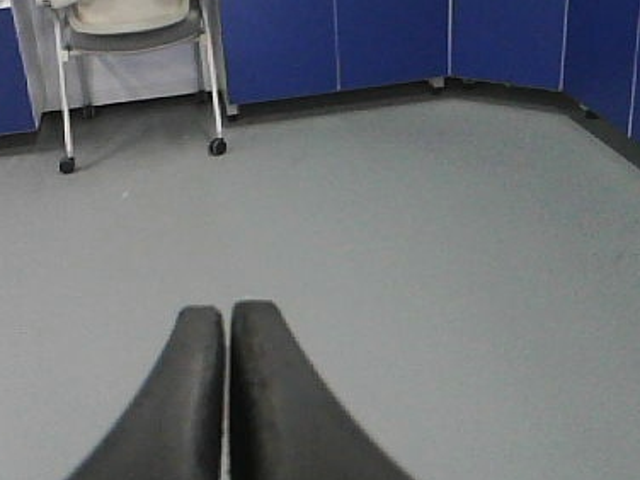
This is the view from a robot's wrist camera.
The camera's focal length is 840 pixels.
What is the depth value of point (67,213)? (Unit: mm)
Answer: About 2304 mm
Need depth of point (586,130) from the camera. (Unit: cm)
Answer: About 259.7 cm
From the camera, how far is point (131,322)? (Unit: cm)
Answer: About 182.1 cm
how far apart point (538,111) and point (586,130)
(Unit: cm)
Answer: About 19.3 cm
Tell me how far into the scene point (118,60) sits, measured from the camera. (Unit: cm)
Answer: About 295.6 cm
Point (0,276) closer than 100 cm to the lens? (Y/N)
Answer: N
